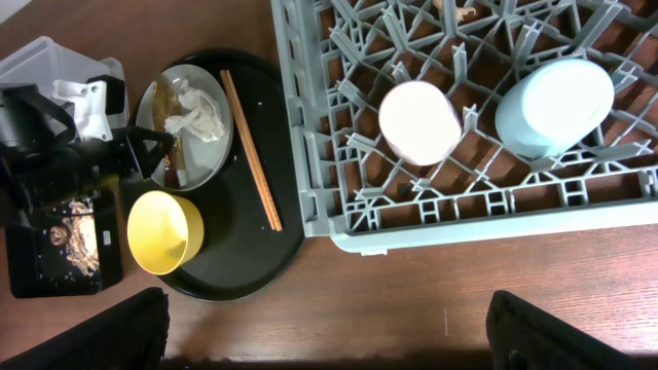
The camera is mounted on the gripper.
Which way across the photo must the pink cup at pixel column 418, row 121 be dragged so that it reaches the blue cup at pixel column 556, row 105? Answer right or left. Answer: right
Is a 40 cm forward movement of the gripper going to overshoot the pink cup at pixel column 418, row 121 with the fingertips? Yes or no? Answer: yes
